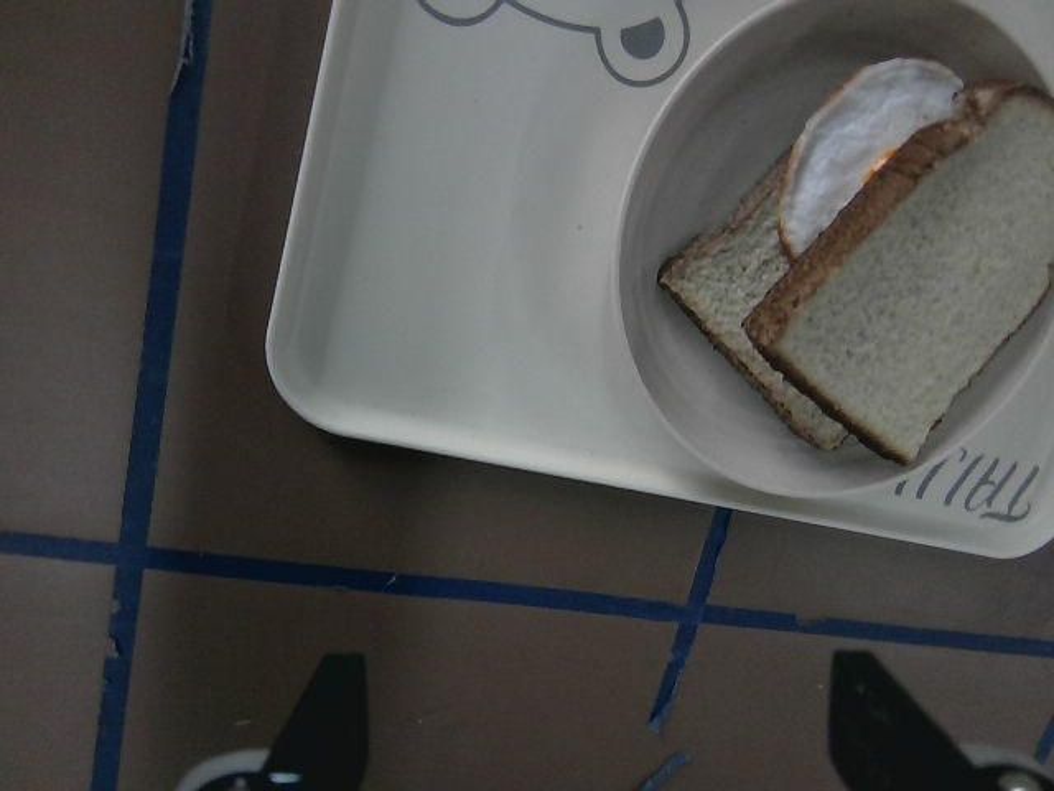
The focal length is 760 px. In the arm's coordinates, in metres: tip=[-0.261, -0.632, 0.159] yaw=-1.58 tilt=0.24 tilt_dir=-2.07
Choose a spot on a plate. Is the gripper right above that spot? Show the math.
Plate: pixel (736, 111)
Spot straight below the gripper: (486, 464)
Offset right in the image ~ 0.103 m
Offset up in the image ~ 0.133 m
Image right, in the arm's axes = (cos(yaw), sin(yaw)) = (cos(-1.58), sin(-1.58)) = (-0.009, -1.000)
Image up, in the arm's axes = (-sin(yaw), cos(yaw)) = (1.000, -0.009)
Move = offset right * image right + offset up * image up = 0.103 * (-0.009, -1.000) + 0.133 * (1.000, -0.009) = (0.132, -0.104) m
Target = tip + move = (-0.261, -0.632) + (0.132, -0.104) = (-0.129, -0.736) m
Distance to move = sqrt(0.132**2 + (-0.104)**2) = 0.168 m
Lined up (within 0.02 m)? 0.168 >= 0.02, so no
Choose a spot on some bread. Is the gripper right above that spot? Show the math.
Bread: pixel (931, 267)
Spot straight below the gripper: (486, 464)
Offset right in the image ~ 0.160 m
Offset up in the image ~ 0.073 m
Image right, in the arm's axes = (cos(yaw), sin(yaw)) = (cos(-1.58), sin(-1.58)) = (-0.009, -1.000)
Image up, in the arm's axes = (-sin(yaw), cos(yaw)) = (1.000, -0.009)
Move = offset right * image right + offset up * image up = 0.160 * (-0.009, -1.000) + 0.073 * (1.000, -0.009) = (0.072, -0.161) m
Target = tip + move = (-0.261, -0.632) + (0.072, -0.161) = (-0.189, -0.793) m
Distance to move = sqrt(0.072**2 + (-0.161)**2) = 0.176 m
Lined up (within 0.02 m)? 0.176 >= 0.02, so no
